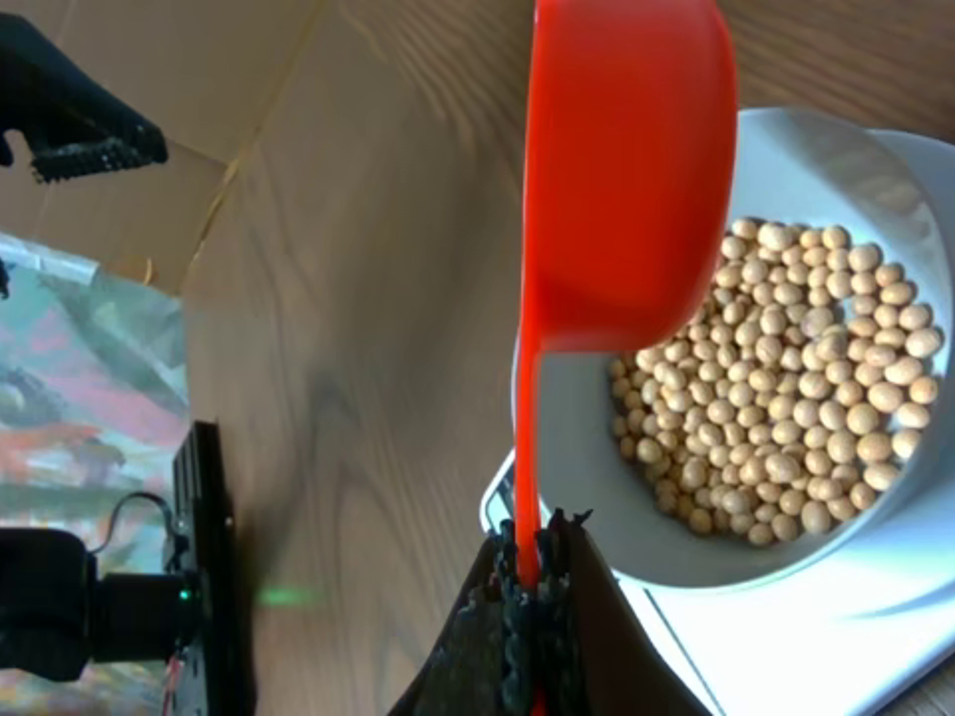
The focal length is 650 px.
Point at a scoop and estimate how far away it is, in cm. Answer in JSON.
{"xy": [633, 72], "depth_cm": 8.9}
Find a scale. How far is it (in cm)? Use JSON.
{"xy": [916, 585], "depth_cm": 15.3}
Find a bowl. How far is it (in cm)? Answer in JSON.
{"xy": [818, 178], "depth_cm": 17.1}
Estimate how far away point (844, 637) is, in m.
0.172
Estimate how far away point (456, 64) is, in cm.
48.0
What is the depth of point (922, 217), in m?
0.130
